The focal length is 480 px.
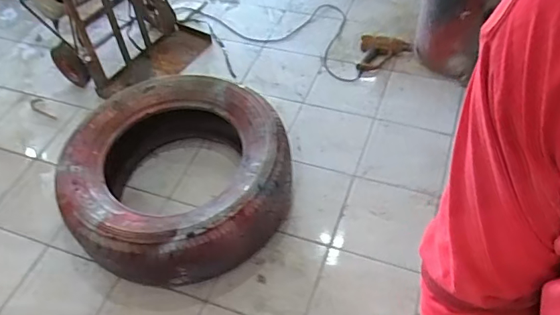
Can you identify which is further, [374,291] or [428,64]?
[428,64]

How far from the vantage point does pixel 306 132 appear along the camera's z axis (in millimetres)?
1840

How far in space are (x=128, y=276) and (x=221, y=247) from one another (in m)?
0.29

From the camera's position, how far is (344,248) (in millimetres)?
1518

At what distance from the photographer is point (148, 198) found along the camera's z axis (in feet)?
5.43

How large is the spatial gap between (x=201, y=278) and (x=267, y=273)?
199 millimetres

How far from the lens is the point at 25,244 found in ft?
5.26

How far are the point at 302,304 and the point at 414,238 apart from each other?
41.1 centimetres

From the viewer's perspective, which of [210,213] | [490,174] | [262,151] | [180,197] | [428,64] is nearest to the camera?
[490,174]

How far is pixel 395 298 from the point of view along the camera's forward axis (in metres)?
1.41

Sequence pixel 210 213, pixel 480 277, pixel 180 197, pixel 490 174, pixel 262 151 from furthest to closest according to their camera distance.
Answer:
pixel 180 197 > pixel 262 151 > pixel 210 213 > pixel 480 277 > pixel 490 174

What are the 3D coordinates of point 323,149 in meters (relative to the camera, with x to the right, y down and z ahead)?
(0.161, -0.028, 1.774)

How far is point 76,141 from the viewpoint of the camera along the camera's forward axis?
1503 millimetres

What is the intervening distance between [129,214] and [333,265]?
2.055 feet

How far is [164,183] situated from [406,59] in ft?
3.74

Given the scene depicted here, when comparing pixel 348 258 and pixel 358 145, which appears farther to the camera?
pixel 358 145

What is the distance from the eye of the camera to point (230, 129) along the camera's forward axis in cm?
180.5

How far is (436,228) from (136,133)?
138.1 centimetres

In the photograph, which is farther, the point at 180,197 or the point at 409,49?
the point at 409,49

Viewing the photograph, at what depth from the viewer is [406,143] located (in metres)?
1.78

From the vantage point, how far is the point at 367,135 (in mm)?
1784

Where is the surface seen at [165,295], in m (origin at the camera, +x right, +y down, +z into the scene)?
(-0.342, 0.414, 1.441)

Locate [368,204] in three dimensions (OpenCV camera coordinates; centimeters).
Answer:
(29.3, 15.5, 160.5)
